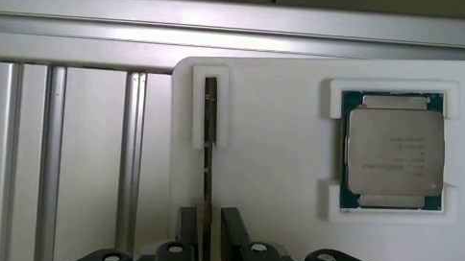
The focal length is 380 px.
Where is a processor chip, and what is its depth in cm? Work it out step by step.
Pixel: (392, 130)
Endpoints: (392, 208), (394, 93)
Apparent size = √((394 - 392)² + (208 - 93)²) = 115 px
Actual size ≈ 5.1 cm
Distance from the camera = focal length · actual size / apparent size = 380 · 5.1 / 115 = 16.9 cm
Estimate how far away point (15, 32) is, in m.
0.190
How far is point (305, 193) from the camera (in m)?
0.178
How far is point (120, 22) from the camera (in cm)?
18.9
